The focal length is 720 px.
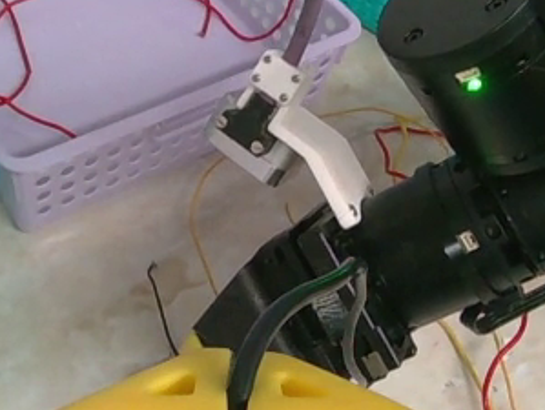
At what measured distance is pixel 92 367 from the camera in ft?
1.28

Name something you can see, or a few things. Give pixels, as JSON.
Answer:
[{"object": "black cable", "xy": [237, 363]}]

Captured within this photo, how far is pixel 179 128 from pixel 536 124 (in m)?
0.25

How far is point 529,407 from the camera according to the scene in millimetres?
430

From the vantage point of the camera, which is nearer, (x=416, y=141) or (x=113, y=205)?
(x=113, y=205)

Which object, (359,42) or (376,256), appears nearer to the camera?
(376,256)

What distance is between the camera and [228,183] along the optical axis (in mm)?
479

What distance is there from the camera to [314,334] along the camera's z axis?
27.9 cm

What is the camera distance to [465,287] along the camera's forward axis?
270mm

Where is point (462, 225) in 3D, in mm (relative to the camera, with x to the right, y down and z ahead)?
(67, 7, 262)

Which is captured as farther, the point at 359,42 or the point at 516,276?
the point at 359,42

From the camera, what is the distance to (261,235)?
461mm

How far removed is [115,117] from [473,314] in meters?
0.29

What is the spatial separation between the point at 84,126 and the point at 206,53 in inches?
4.66

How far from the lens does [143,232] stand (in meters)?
0.45

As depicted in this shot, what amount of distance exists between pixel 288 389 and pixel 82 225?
0.37 metres

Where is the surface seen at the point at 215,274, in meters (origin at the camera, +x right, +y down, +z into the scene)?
(-0.035, 0.041, 0.439)

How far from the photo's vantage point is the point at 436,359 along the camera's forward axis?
1.428 ft
